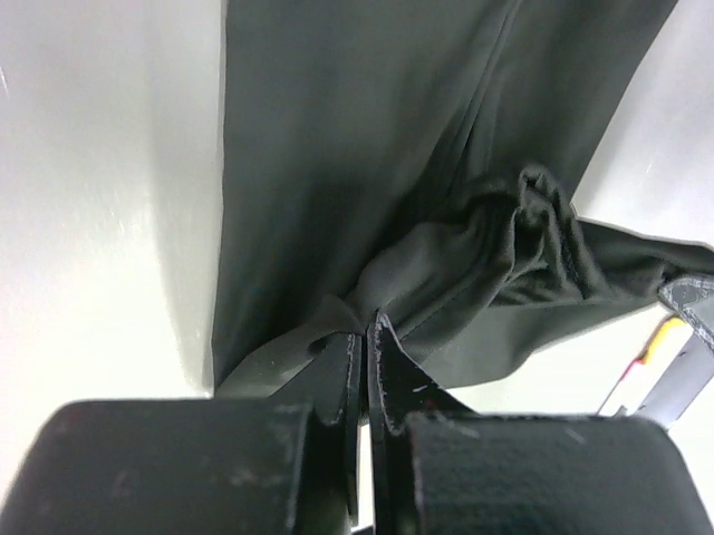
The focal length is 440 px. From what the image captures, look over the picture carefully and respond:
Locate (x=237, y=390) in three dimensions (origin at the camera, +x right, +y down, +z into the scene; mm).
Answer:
(-66, 64, 227)

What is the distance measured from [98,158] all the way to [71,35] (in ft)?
0.130

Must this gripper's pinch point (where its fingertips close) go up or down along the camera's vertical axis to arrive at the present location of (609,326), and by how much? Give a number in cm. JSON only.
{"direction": "down", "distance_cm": 3.5}

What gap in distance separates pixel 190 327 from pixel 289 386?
14.3 centimetres

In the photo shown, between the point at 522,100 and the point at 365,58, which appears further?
the point at 522,100

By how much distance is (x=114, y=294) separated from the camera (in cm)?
18.5

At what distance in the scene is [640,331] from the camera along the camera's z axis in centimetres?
44.0

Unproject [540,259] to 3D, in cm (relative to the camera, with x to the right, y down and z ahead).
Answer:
(7.7, -0.4, 18.7)

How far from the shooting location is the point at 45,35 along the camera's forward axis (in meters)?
0.132

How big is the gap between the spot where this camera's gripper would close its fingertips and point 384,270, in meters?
0.046

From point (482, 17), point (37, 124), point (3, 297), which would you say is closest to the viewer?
point (37, 124)

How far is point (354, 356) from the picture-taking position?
0.339ft

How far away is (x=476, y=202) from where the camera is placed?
194 millimetres

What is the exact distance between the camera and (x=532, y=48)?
0.212 metres

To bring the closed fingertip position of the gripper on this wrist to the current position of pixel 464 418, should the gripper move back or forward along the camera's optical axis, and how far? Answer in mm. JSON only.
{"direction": "back", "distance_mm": 116}

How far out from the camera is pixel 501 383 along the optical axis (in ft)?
1.223

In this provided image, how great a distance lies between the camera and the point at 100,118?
0.149m

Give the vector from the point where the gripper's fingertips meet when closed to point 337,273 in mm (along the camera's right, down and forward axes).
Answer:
(-14, -16, 73)

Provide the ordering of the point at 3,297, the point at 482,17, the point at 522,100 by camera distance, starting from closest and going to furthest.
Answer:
1. the point at 3,297
2. the point at 482,17
3. the point at 522,100

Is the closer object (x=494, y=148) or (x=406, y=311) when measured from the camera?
(x=406, y=311)

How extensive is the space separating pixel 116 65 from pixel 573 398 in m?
0.489

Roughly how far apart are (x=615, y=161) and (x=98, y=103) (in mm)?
285

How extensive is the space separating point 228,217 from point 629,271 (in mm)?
179

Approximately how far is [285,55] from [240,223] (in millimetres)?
71

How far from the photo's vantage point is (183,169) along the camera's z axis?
17.0cm

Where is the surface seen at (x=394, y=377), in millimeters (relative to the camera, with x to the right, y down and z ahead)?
(7, 22, 90)

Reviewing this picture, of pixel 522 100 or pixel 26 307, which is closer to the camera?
pixel 26 307
